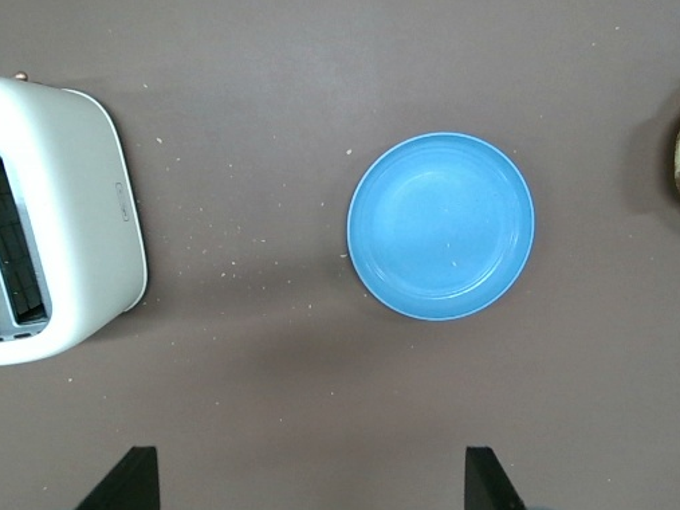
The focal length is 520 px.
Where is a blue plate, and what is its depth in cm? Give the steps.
Position in the image: (441, 218)
Edges: (440, 133), (440, 320)
Span in pixels = 320 - 133 = 187 px
True span ~ 19.9 cm
Depth = focal length * true span / span in pixels = 520 * 19.9 / 187 = 55.3 cm
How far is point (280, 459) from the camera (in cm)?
61.5
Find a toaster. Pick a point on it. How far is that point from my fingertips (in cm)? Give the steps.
Where the fingertips would meet: pixel (313, 457), depth ~ 16.4 cm
Toaster: pixel (27, 153), depth ~ 37.8 cm
Ahead = object depth - fingertip depth = 37.8 - 16.4 = 21.4 cm
Right of the fingertips ~ -22.4 cm
Down from the fingertips ~ -14.0 cm
Straight-line distance = sqrt(ahead**2 + right**2 + down**2) = sqrt(21.4**2 + (-22.4)**2 + (-14.0)**2) = 34.0 cm
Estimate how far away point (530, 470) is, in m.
0.634
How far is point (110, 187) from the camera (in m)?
0.484
